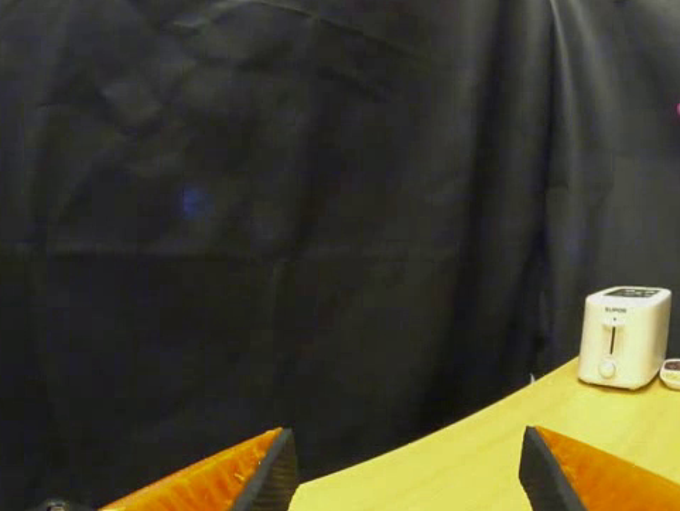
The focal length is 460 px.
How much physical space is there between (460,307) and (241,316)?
0.390 metres

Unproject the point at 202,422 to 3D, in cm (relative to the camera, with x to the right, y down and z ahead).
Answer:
(-18.2, 24.2, 52.7)

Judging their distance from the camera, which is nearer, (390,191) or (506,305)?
(390,191)

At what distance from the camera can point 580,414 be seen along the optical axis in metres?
0.506

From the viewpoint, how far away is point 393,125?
2.149 feet

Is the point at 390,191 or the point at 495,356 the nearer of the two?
the point at 390,191

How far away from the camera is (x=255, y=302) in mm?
561

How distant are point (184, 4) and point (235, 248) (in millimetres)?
368

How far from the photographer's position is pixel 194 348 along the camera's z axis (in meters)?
0.524

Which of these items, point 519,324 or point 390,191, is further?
point 519,324

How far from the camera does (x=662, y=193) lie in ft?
2.293

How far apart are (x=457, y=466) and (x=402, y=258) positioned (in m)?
0.359

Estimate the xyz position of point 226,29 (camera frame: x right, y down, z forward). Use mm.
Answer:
(-160, -331, 512)

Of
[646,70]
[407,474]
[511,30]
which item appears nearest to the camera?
[407,474]

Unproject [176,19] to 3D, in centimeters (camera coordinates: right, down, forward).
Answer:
(-22.2, -33.3, 47.7)

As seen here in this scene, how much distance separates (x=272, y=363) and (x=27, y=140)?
0.434 metres

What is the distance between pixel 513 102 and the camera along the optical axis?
812 mm

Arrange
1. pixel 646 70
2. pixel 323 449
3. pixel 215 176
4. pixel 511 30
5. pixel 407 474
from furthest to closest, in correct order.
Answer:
pixel 511 30, pixel 646 70, pixel 323 449, pixel 215 176, pixel 407 474

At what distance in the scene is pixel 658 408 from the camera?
1.598ft

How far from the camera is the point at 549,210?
87.6 centimetres

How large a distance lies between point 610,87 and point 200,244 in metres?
0.875

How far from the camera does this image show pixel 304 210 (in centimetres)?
59.0

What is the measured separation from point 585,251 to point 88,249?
0.874m
